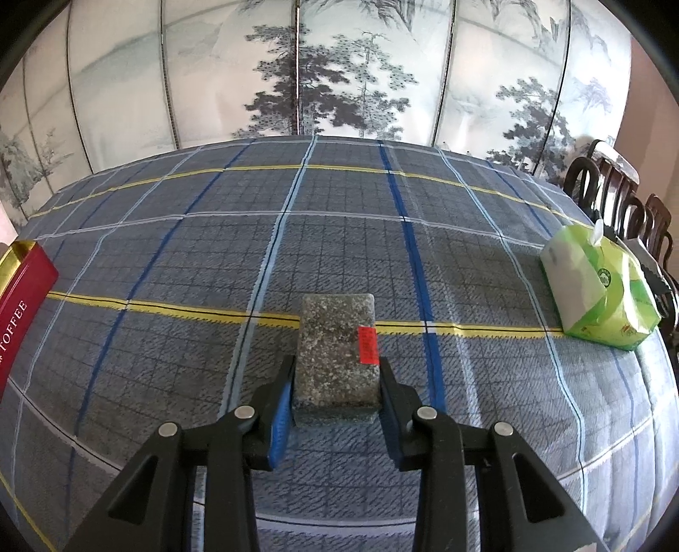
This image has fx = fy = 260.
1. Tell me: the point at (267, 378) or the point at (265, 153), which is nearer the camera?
point at (267, 378)
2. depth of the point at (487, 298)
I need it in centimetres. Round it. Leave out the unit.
16
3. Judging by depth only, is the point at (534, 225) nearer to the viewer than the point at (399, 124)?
Yes
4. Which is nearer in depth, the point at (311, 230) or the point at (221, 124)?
point at (311, 230)
